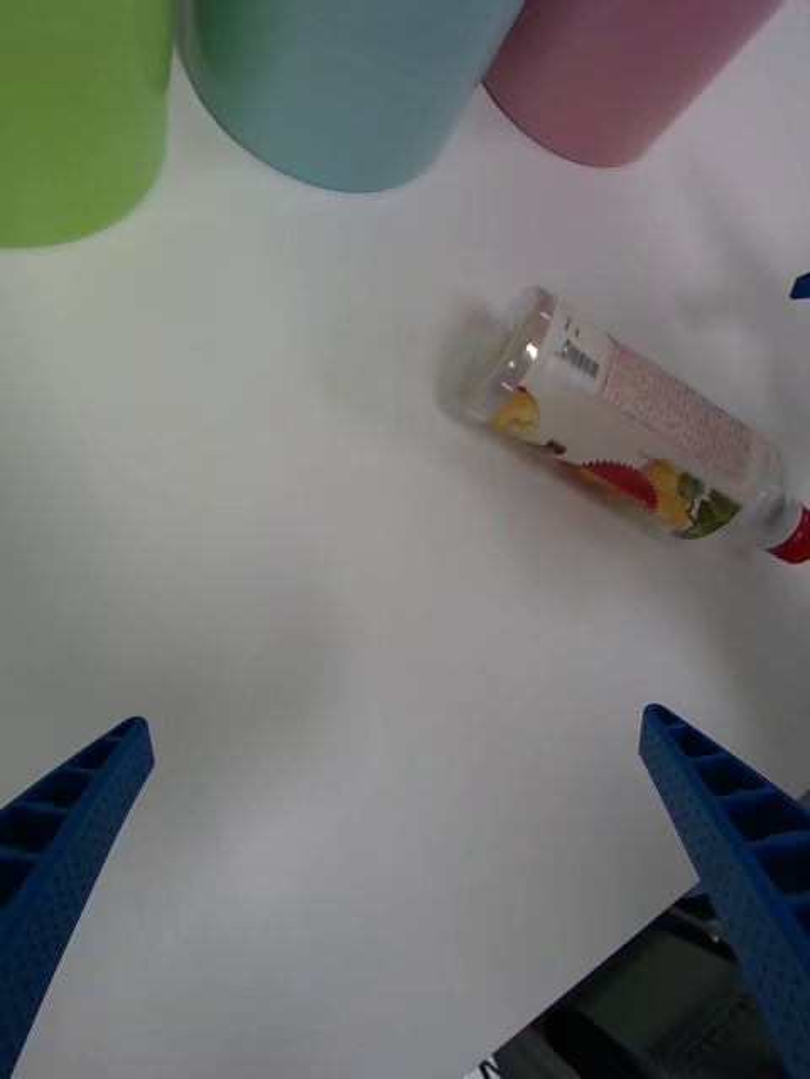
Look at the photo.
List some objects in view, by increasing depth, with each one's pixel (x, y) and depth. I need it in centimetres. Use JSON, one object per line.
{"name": "green cup", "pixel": [83, 83], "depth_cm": 22.3}
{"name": "light blue cup", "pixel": [338, 95], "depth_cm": 29.4}
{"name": "clear plastic bottle", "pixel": [557, 383], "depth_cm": 29.6}
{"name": "pink cup", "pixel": [593, 81], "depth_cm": 37.0}

